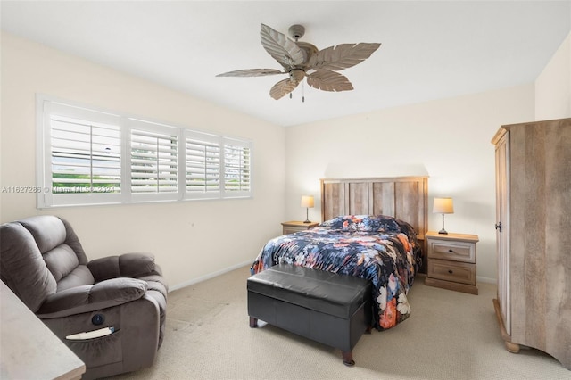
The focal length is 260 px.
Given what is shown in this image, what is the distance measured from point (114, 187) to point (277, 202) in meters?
2.91

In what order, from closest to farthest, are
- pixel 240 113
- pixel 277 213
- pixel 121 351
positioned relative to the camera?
pixel 121 351
pixel 240 113
pixel 277 213

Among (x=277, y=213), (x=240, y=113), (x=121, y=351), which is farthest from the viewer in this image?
(x=277, y=213)

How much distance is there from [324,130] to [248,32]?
2889 millimetres

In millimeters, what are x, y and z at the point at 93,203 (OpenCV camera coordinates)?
(-1931, 139, 2648)

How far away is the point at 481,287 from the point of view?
3354 mm

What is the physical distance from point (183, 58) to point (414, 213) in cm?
357

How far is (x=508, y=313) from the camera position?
2.05 metres

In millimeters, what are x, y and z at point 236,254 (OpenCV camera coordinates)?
(-789, 1049, 4277)

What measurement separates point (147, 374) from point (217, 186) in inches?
98.9

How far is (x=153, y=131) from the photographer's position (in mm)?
3158

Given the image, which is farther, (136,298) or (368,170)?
(368,170)

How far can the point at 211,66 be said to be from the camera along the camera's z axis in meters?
2.75

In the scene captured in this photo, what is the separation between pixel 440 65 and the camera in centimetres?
274

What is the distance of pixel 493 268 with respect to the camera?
11.4ft

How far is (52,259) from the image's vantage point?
1954 millimetres

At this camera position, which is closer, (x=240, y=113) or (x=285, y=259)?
(x=285, y=259)

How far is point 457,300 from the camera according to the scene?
2.99 metres

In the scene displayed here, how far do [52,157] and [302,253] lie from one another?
2.53 metres

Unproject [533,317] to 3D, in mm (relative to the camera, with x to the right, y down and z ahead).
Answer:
(1803, 922, 1913)

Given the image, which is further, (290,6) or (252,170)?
(252,170)

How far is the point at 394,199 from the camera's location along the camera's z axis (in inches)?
159

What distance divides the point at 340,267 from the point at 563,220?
164cm
